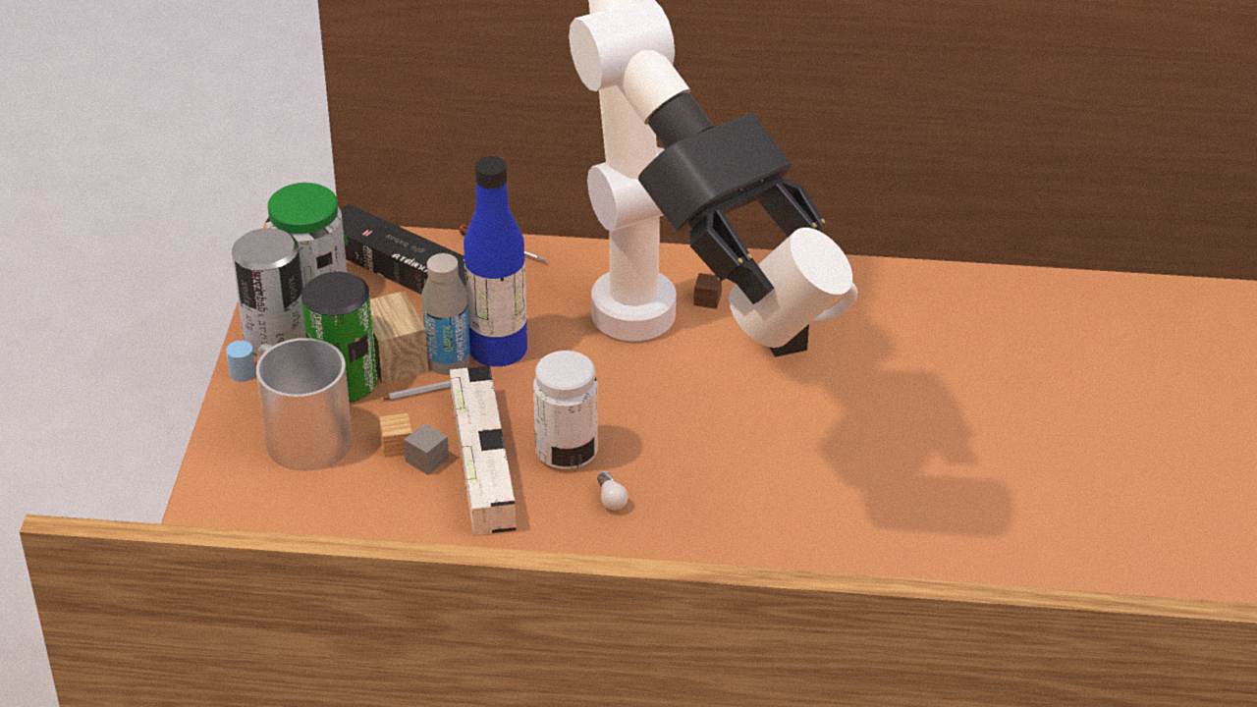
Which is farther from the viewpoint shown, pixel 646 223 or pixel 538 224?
pixel 538 224

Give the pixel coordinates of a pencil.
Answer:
(417, 391)

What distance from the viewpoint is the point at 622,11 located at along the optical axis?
210.5 centimetres

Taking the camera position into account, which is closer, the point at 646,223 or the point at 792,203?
the point at 792,203

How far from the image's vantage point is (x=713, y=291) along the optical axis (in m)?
2.470

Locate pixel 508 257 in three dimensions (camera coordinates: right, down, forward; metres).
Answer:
(-0.117, -0.094, 2.327)

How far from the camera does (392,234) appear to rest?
252.0 cm

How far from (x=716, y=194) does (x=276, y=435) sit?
52.3cm

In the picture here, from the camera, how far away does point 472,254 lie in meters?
2.329

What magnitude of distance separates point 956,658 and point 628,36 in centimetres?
62.2

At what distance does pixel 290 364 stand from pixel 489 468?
229 mm

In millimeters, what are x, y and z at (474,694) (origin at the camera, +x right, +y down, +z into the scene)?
(-125, 278, 1938)

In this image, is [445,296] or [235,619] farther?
[445,296]

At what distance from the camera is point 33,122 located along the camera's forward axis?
13.934 ft

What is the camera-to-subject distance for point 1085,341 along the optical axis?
8.035 ft

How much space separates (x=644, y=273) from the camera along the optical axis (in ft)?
7.900

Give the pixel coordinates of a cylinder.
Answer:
[241,360]

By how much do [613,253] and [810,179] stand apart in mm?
601

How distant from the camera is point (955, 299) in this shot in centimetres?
249.8
